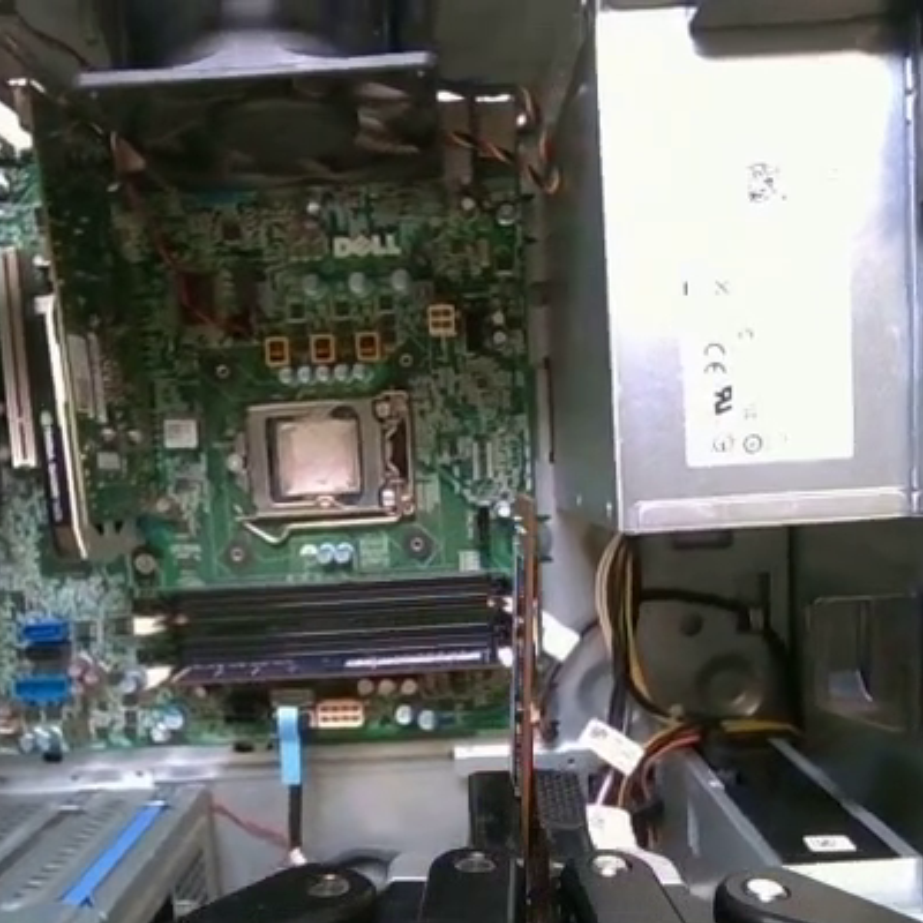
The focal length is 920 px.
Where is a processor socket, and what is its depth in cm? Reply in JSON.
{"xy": [328, 460], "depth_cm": 37.2}
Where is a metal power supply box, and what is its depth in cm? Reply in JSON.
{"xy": [739, 368], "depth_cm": 23.2}
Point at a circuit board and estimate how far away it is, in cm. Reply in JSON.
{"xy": [324, 335], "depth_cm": 36.5}
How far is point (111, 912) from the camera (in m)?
0.291
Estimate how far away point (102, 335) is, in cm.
33.1
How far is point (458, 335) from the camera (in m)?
0.371
